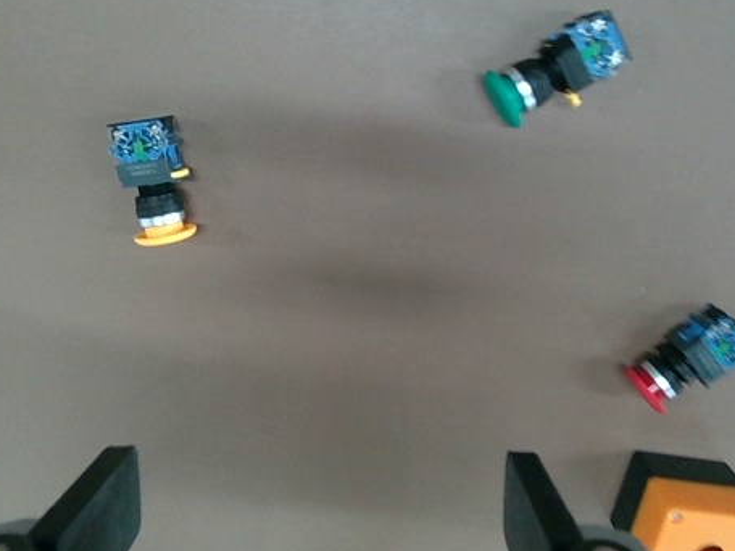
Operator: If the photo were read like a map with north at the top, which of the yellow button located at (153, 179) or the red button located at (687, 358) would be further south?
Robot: The red button
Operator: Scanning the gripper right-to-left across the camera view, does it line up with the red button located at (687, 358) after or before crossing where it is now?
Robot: Before
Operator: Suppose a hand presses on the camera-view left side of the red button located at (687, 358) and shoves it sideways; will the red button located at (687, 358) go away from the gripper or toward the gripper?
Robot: Away from the gripper
